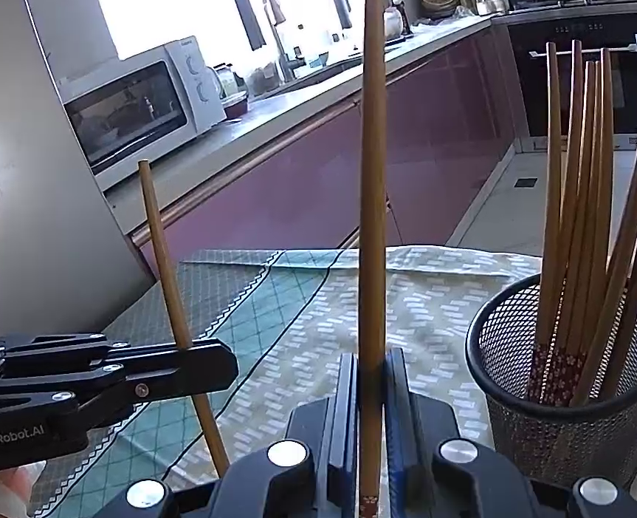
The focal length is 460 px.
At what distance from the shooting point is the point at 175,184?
0.784m

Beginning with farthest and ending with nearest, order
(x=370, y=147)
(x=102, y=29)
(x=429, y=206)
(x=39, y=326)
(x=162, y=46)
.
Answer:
(x=429, y=206) > (x=102, y=29) > (x=162, y=46) > (x=39, y=326) > (x=370, y=147)

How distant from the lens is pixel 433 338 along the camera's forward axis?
326 mm

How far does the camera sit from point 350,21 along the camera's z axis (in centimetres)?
223.6

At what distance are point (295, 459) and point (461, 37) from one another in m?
2.017

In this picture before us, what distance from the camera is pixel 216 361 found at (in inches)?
6.71

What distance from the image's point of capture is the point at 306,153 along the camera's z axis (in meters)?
1.042

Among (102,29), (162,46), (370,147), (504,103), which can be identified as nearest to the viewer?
(370,147)

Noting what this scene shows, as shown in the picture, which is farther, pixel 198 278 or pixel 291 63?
pixel 291 63

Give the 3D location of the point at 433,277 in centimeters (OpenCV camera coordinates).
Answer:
(10.0, 1.6, 38.6)

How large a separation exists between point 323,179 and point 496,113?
1516 millimetres

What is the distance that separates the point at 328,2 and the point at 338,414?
2.508 metres

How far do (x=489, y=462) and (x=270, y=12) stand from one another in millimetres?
1568

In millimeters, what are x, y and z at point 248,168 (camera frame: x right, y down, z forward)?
(-146, -183, 912)

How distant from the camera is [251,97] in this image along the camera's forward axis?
1.527 meters

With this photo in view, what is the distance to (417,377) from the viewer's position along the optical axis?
302 mm

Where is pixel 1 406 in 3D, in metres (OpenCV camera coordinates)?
(-0.106, 0.048, 0.118)

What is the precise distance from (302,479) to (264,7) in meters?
1.584

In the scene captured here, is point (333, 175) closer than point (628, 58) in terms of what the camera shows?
Yes

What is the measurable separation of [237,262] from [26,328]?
30.9 cm

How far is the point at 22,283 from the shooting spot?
0.506 m

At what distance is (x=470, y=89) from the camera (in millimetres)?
1867

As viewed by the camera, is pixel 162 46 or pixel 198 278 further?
pixel 162 46
